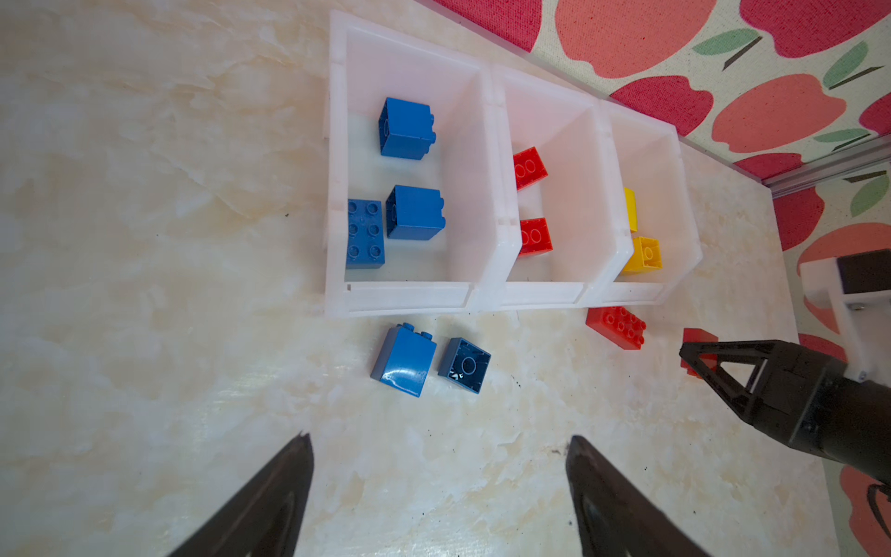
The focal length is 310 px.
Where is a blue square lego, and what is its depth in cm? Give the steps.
Pixel: (462, 364)
Edge pixels: (456, 382), (474, 345)
Size in pixels = sqrt((474 - 456)^2 + (382 - 345)^2) = 41 px
Actual size ≈ 3.3 cm
Depth = focal length * actual size / size in pixels = 310 * 3.3 / 41 = 25.0 cm
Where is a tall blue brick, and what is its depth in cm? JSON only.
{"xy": [406, 134], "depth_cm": 25.3}
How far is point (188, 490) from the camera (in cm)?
18.4
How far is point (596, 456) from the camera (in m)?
0.080
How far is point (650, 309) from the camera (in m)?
0.382
